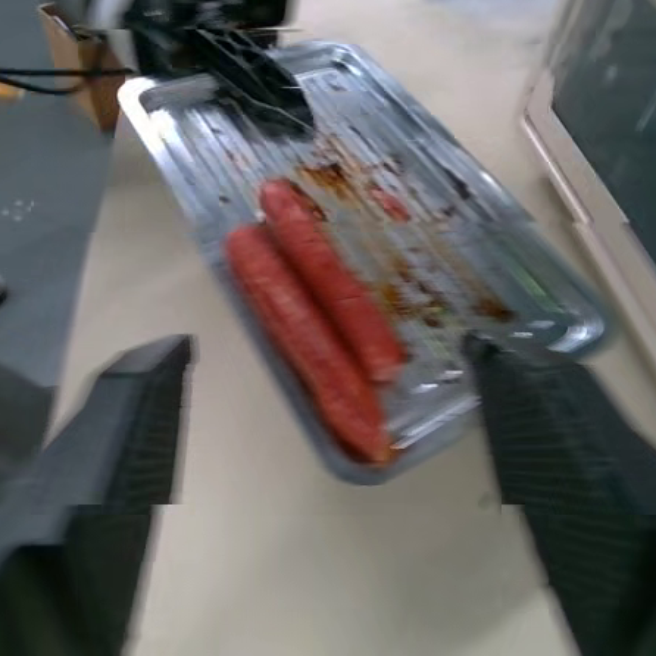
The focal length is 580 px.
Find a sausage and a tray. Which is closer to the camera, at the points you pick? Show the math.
Sausage: at (278, 299), depth ≈ 21.3 cm
Tray: at (468, 265), depth ≈ 24.9 cm
Depths: 21.3 < 24.9
Closer to the camera: sausage
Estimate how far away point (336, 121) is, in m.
0.299
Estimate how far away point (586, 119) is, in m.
0.314
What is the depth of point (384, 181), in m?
0.276
